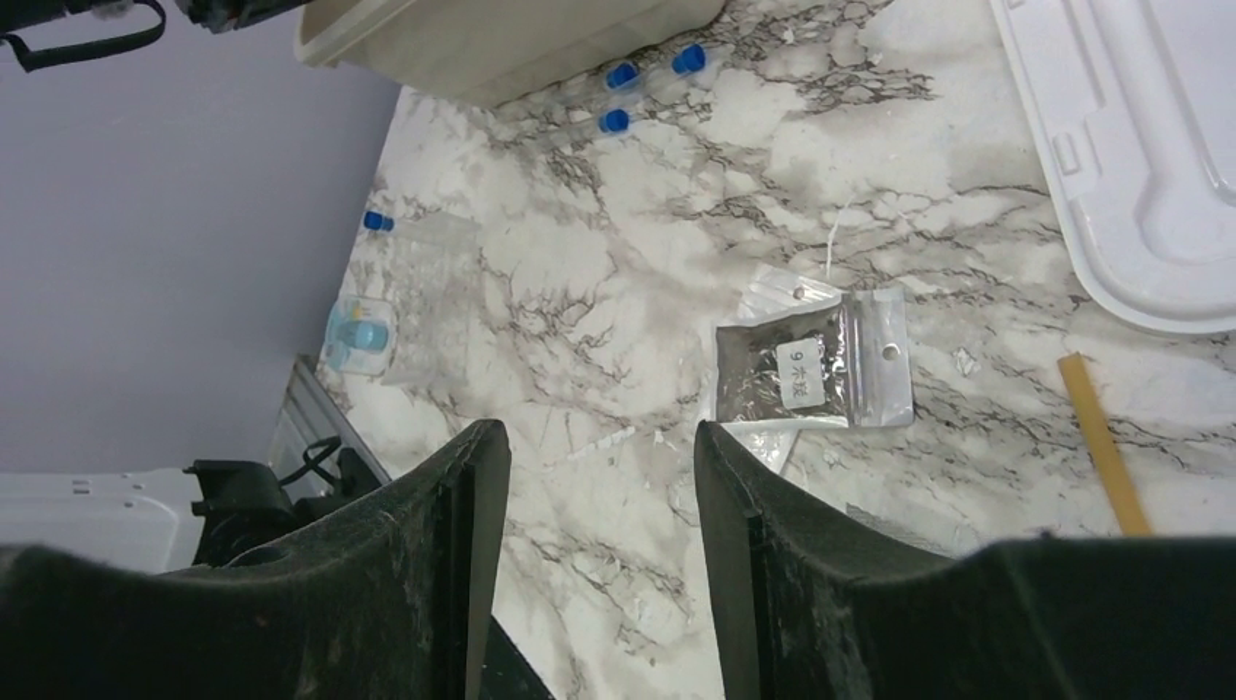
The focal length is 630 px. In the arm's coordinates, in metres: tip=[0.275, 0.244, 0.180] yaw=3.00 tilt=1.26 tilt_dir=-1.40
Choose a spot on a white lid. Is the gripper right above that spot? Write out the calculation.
White lid: pixel (1121, 64)
Spot straight below the gripper: (880, 471)
Offset right in the picture ~ 0.107 m
Offset up in the picture ~ 0.130 m
Picture right, in the arm's axes = (cos(yaw), sin(yaw)) = (cos(3.00), sin(3.00)) = (-0.990, 0.141)
Picture up, in the arm's axes = (-sin(yaw), cos(yaw)) = (-0.141, -0.990)
Move = offset right * picture right + offset up * picture up = 0.107 * (-0.990, 0.141) + 0.130 * (-0.141, -0.990) = (-0.124, -0.114) m
Target = tip + move = (0.275, 0.244) + (-0.124, -0.114) = (0.151, 0.130) m
Length of the move = sqrt((-0.124)**2 + (-0.114)**2) = 0.168 m
Lined up (within 0.02 m)? 0.168 >= 0.02, so no
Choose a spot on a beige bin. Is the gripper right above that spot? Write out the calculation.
Beige bin: pixel (478, 51)
Spot straight below the gripper: (880, 471)
Offset right in the picture ~ -0.193 m
Offset up in the picture ~ 0.272 m
Picture right, in the arm's axes = (cos(yaw), sin(yaw)) = (cos(3.00), sin(3.00)) = (-0.990, 0.141)
Picture up, in the arm's axes = (-sin(yaw), cos(yaw)) = (-0.141, -0.990)
Move = offset right * picture right + offset up * picture up = -0.193 * (-0.990, 0.141) + 0.272 * (-0.141, -0.990) = (0.153, -0.296) m
Target = tip + move = (0.275, 0.244) + (0.153, -0.296) = (0.428, -0.052) m
Length of the move = sqrt(0.153**2 + (-0.296)**2) = 0.333 m
Lined up (within 0.02 m)? 0.333 >= 0.02, so no
